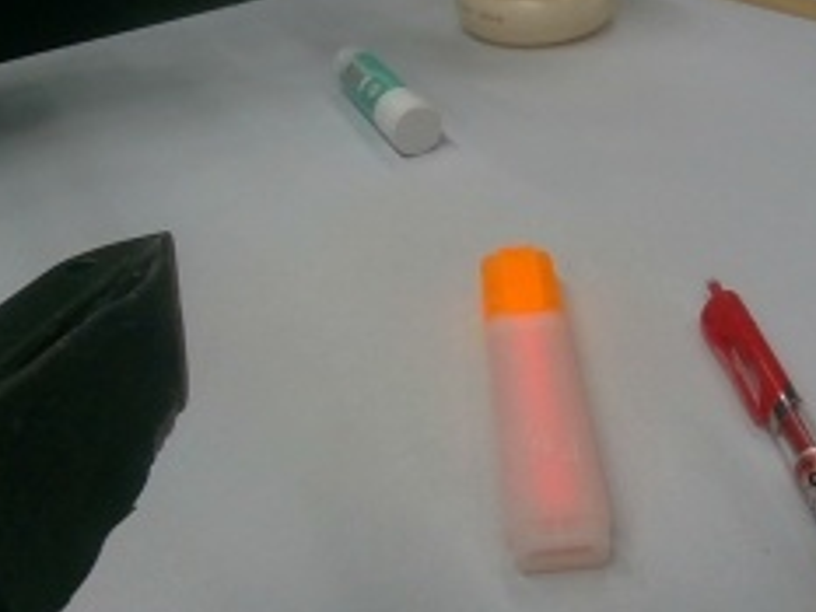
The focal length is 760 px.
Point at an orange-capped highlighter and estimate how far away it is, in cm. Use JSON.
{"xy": [555, 498], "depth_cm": 18.6}
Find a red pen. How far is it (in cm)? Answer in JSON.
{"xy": [730, 333], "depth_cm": 23.6}
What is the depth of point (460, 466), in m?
0.213
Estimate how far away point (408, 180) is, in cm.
34.6
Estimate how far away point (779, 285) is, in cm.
26.7
